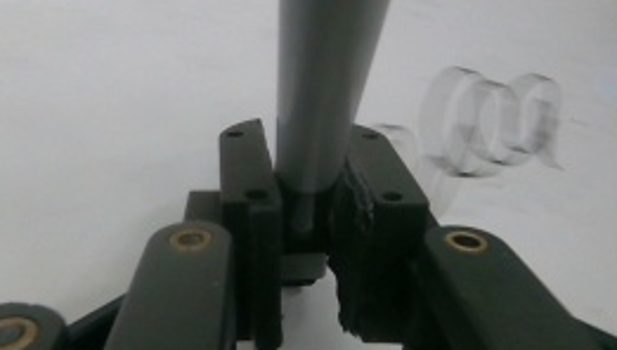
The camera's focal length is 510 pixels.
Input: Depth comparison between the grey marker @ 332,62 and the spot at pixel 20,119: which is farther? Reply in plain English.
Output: The farther one is the spot at pixel 20,119.
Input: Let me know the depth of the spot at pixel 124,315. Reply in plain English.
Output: 6.0 cm.
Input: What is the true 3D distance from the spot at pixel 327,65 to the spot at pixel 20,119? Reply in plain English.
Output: Straight line: 7.6 cm.
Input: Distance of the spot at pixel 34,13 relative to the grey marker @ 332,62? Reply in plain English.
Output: ~8.9 cm
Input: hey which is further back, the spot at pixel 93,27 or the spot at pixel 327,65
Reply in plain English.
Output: The more distant is the spot at pixel 93,27.
